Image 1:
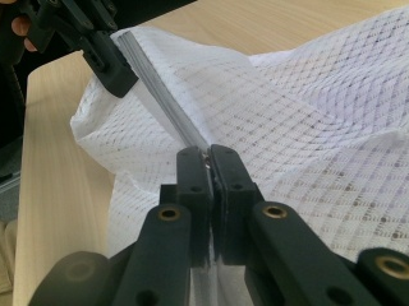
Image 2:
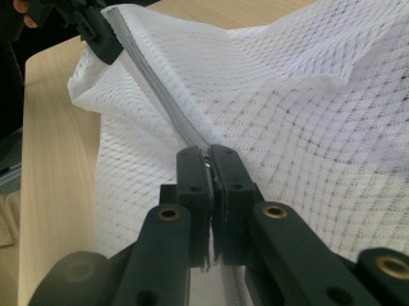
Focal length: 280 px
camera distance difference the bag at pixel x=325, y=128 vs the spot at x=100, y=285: 0.127 m
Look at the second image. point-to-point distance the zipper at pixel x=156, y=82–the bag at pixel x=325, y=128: 0.106 m
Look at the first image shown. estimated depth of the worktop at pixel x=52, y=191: 0.224 m
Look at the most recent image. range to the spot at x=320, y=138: 0.176 m
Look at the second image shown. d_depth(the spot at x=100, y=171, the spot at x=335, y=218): 0.031 m
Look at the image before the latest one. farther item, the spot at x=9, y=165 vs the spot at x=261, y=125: the spot at x=9, y=165
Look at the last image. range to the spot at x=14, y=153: 1.330 m
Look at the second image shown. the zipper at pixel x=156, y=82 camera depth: 0.160 m
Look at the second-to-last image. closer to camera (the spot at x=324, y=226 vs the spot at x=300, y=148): the spot at x=324, y=226
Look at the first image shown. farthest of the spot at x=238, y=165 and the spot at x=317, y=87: the spot at x=317, y=87
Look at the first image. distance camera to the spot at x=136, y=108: 0.168 m
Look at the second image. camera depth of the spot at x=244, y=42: 0.267 m
